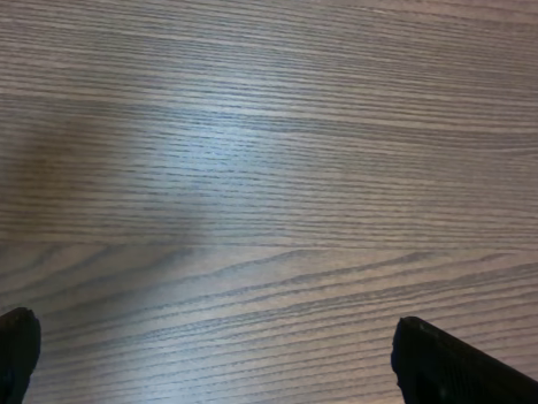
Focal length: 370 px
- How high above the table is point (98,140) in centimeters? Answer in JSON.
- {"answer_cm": 0.0}
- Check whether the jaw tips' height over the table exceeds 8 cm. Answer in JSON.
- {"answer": true}
